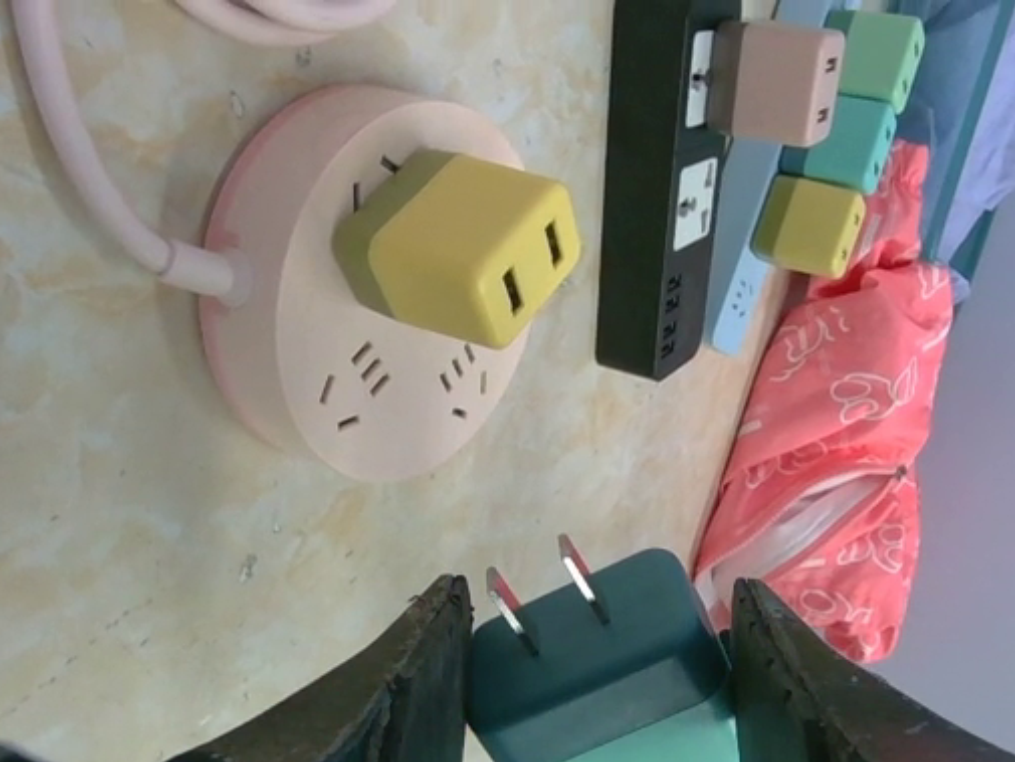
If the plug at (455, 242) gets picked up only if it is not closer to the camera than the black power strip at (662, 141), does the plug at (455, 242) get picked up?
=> No
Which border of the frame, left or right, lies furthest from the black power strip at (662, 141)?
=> Left
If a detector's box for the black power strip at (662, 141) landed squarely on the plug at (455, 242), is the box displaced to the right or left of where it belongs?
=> Left
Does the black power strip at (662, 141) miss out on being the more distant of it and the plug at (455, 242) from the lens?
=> No
